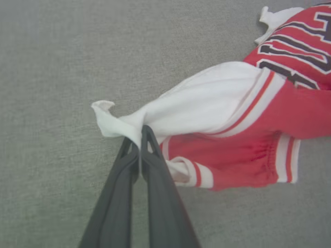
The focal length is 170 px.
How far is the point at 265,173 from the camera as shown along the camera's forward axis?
0.157m

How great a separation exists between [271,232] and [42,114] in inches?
9.31

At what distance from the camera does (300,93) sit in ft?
0.448

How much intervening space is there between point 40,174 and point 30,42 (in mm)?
162

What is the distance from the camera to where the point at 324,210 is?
16.7 cm

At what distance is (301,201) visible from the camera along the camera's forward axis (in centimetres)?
16.6

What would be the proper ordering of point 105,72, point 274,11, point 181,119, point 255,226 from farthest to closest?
point 274,11
point 105,72
point 255,226
point 181,119

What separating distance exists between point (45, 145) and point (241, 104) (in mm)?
168

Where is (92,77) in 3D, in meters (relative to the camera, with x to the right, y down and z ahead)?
(-0.077, -0.050, 0.173)

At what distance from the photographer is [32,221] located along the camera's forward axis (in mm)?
126

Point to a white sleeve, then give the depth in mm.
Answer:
[204, 99], 124 mm

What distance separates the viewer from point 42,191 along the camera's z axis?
0.133 m

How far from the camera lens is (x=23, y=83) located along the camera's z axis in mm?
162

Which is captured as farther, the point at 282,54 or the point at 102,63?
the point at 102,63

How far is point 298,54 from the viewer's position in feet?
0.501

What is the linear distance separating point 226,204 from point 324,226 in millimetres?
100

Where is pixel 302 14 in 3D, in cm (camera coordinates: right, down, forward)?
(13.4, -10.8, 16.7)

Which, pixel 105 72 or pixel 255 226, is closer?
pixel 255 226
